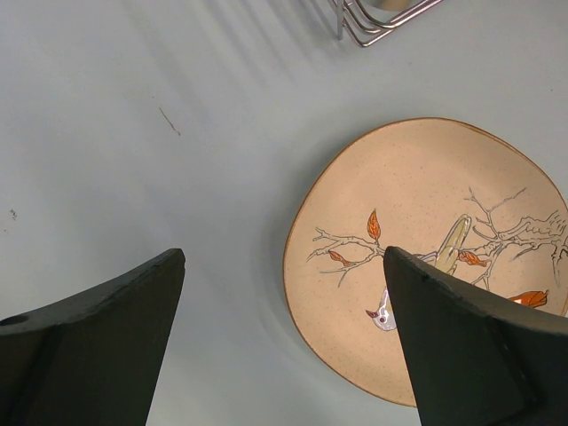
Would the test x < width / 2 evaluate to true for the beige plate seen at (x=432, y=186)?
no
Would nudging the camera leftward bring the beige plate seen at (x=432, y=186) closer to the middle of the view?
no
